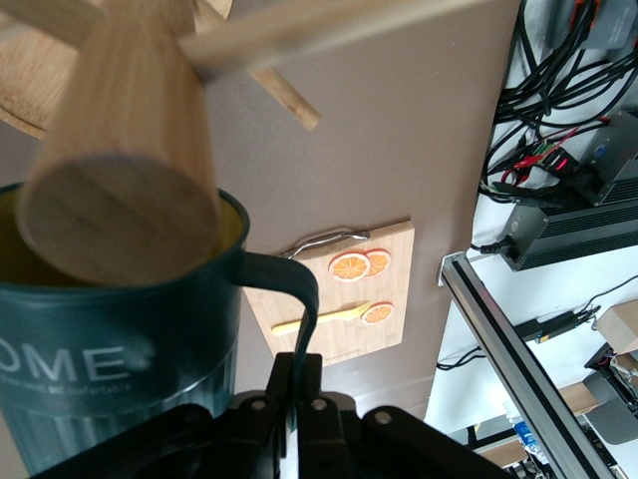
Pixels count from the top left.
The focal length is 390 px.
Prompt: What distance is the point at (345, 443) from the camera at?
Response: 96 millimetres

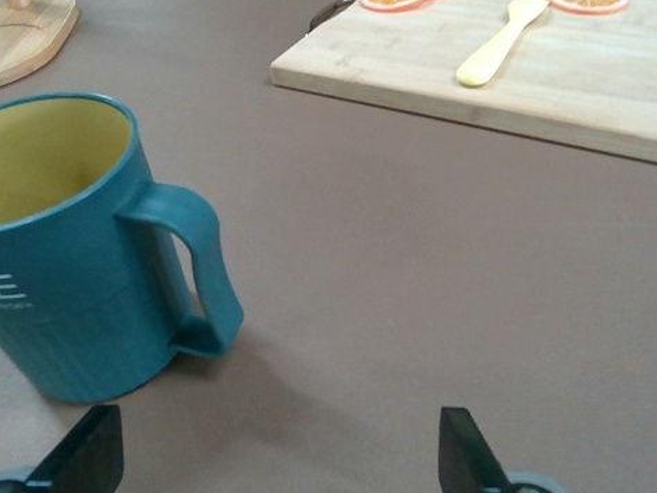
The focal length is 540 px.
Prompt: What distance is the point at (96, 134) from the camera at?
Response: 208 millimetres

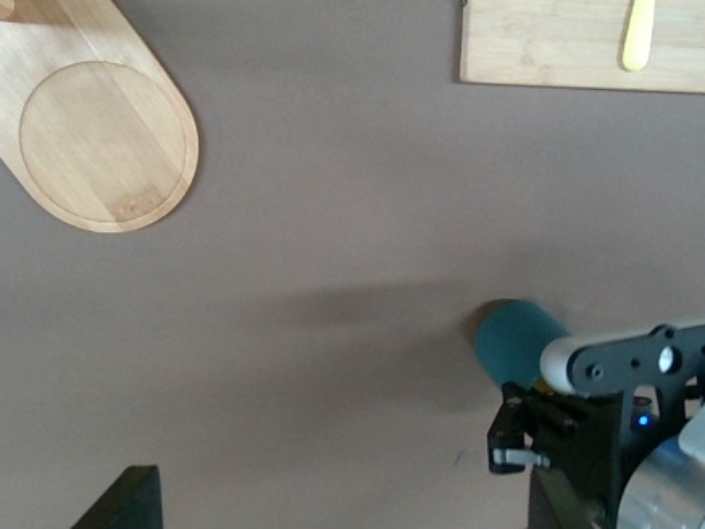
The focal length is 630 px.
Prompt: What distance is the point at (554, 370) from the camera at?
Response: 257 millimetres

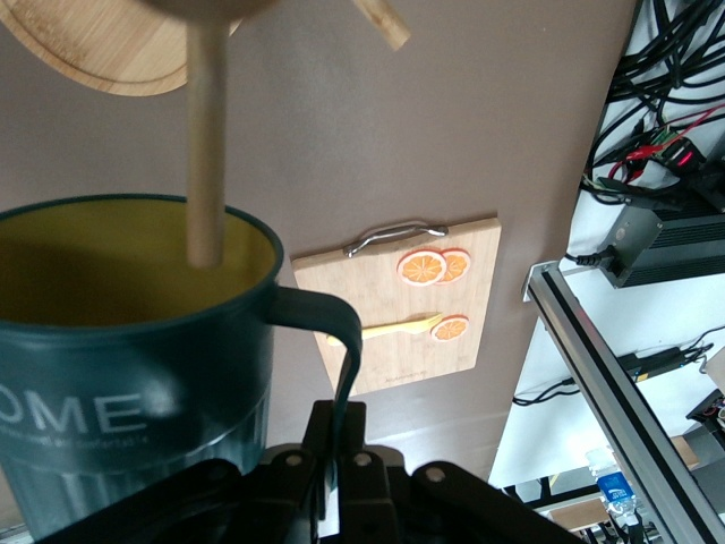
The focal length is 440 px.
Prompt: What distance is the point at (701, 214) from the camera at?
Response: 501 millimetres

